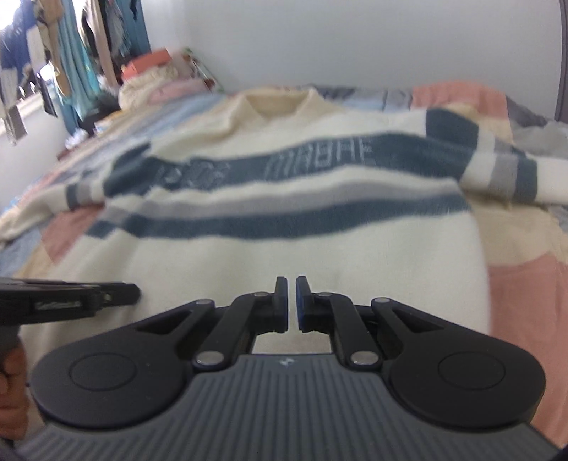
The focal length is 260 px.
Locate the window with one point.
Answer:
[46, 73]

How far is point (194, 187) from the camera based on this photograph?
0.32m

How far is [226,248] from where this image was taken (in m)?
0.23

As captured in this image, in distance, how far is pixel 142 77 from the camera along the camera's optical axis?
1491 millimetres

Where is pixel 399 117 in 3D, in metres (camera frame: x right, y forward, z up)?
(0.178, 0.375, 0.165)

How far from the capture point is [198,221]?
0.864 feet

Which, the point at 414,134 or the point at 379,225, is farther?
the point at 414,134

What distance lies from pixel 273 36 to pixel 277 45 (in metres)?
0.07

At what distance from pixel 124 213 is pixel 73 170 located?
0.48 metres

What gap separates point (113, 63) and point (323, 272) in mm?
1864

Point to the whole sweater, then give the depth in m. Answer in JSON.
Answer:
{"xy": [305, 248], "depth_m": 0.208}

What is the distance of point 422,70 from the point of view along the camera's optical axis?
1159mm

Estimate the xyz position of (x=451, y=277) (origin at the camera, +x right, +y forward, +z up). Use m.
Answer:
(0.106, 0.145, -0.038)

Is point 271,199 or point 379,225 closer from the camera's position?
point 379,225

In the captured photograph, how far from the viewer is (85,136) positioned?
57.92 inches

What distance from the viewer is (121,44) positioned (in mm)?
1192

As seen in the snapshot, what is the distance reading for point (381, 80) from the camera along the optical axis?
1314 millimetres

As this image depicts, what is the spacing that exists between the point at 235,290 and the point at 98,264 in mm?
171

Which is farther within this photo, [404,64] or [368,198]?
[404,64]
